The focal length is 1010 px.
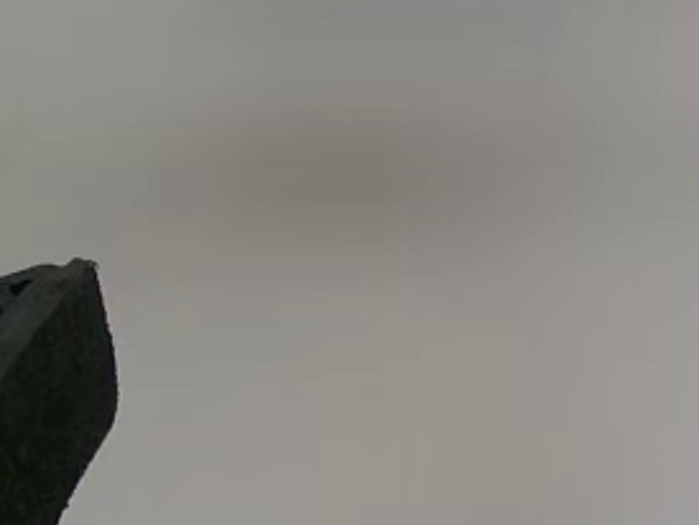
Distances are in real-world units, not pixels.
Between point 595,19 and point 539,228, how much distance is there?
0.410ft

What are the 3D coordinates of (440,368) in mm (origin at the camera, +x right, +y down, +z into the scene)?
(41, 47, 450)

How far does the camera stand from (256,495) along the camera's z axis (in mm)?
441

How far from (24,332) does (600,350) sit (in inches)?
14.57

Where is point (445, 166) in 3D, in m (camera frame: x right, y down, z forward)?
(0.047, -0.047, 0.488)

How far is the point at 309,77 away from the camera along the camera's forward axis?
1.703ft

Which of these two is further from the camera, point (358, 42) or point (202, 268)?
point (358, 42)

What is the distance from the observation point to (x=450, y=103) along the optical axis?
50.2 centimetres

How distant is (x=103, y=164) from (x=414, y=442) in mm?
208

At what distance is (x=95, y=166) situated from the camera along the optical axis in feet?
1.693

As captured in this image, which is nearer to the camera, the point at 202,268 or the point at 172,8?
the point at 202,268

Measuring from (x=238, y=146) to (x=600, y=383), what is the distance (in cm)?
21.1

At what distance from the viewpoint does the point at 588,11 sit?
1.679ft

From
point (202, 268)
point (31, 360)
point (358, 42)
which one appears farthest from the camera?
point (358, 42)

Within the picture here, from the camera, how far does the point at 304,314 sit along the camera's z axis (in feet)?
1.541

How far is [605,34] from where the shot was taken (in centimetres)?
50.5

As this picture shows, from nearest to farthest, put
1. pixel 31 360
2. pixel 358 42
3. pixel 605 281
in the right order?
1. pixel 31 360
2. pixel 605 281
3. pixel 358 42

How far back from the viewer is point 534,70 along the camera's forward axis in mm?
502

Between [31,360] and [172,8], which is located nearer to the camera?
[31,360]

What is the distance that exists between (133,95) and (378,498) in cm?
24.0

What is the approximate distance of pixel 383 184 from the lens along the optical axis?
1.605ft

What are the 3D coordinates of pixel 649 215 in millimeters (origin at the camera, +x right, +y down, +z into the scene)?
(143, -22, 463)

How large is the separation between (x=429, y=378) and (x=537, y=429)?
0.053 m
